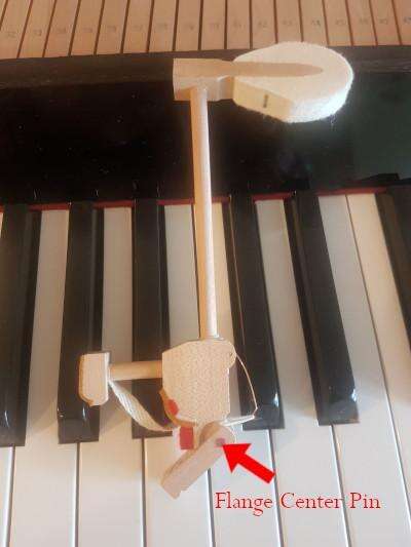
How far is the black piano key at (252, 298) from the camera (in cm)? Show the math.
Edge pixels: (233, 196), (264, 429)
Physical size ≈ 9.4 cm
Size in the image = √((264 - 233)² + (429 - 196)²) = 235 px
Focal length ≈ 410 px
Distance from the camera = focal length × physical size / size in the image = 410 × 9.4 / 235 = 16.4 cm
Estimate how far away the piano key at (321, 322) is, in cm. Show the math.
Edge pixels: (302, 192), (339, 424)
Physical size ≈ 9.5 cm
Size in the image = √((339 - 302)² + (424 - 192)²) = 235 px
Distance from the camera = focal length × physical size / size in the image = 410 × 9.5 / 235 = 16.6 cm
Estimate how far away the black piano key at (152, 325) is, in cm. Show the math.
Edge pixels: (152, 200), (151, 415)
Physical size ≈ 8.5 cm
Size in the image = √((152 - 151)² + (415 - 200)²) = 215 px
Distance from the camera = focal length × physical size / size in the image = 410 × 8.5 / 215 = 16.2 cm
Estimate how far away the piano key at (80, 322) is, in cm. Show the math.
Edge pixels: (84, 204), (77, 443)
Physical size ≈ 9.4 cm
Size in the image = √((84 - 77)² + (443 - 204)²) = 239 px
Distance from the camera = focal length × physical size / size in the image = 410 × 9.4 / 239 = 16.1 cm
